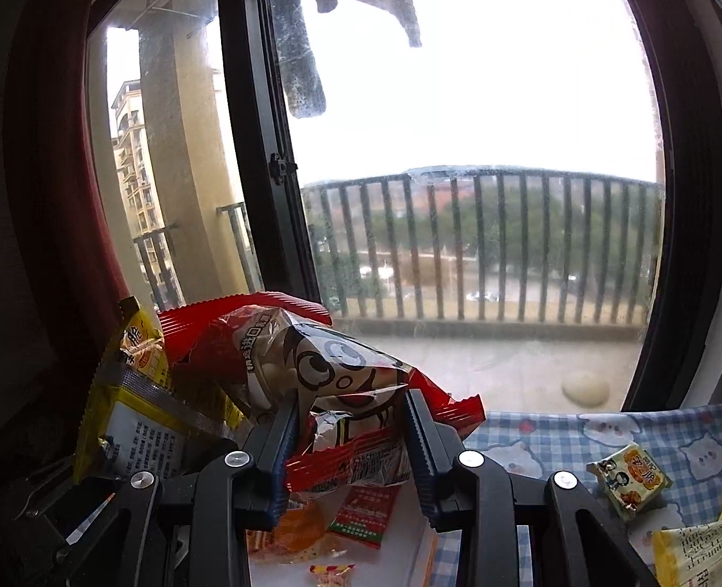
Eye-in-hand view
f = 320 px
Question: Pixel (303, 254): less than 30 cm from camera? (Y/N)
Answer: N

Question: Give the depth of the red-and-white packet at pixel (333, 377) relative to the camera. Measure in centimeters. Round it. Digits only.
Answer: 11

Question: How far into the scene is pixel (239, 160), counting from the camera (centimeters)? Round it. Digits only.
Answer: 52

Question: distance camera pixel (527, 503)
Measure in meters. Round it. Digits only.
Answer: 0.06

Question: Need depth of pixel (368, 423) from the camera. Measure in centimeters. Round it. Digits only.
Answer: 11

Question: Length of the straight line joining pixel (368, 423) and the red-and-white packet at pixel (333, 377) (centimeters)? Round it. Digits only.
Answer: 2

